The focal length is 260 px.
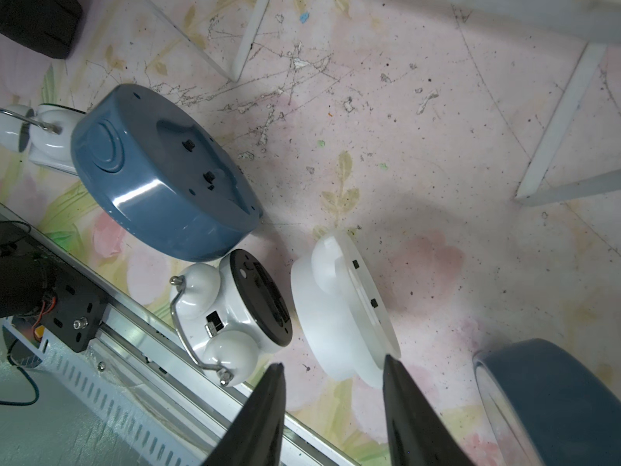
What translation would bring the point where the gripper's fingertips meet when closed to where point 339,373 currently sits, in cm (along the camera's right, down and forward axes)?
(0.8, 2.5, 5.1)

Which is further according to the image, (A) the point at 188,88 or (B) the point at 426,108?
(A) the point at 188,88

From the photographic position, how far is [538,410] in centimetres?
10.9

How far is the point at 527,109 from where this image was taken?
0.188m

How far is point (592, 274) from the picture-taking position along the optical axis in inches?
6.88

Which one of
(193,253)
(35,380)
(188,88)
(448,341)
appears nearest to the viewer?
(193,253)

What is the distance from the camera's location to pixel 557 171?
0.182m

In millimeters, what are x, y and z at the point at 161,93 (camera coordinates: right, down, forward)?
(-163, -144, 299)

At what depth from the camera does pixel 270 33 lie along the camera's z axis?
0.847 feet

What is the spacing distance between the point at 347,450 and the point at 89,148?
27.9 cm

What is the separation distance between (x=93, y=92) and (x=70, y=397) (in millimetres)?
335

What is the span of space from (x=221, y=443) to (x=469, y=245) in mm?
206

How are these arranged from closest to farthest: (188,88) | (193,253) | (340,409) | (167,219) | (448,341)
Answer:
(167,219)
(193,253)
(448,341)
(340,409)
(188,88)

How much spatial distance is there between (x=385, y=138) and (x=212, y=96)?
0.185m

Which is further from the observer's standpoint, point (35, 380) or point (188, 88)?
point (35, 380)

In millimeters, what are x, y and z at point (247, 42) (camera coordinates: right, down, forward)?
(-63, -179, 265)

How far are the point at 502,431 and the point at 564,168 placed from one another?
0.184 meters

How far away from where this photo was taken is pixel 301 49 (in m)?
0.248

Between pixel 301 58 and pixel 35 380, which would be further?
pixel 35 380

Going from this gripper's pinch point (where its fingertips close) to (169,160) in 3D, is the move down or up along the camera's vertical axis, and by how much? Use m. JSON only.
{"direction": "up", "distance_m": 0.089}

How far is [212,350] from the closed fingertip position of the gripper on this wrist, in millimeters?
93

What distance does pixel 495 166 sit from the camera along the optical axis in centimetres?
19.5

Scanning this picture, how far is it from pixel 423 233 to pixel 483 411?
0.139 meters

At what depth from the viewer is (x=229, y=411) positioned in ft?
0.880

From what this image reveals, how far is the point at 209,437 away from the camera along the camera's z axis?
0.893 ft

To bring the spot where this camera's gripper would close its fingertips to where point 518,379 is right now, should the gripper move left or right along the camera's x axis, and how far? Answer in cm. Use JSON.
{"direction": "right", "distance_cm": 9.6}

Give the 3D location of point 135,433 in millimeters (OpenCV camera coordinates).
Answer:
(-186, 200, 301)
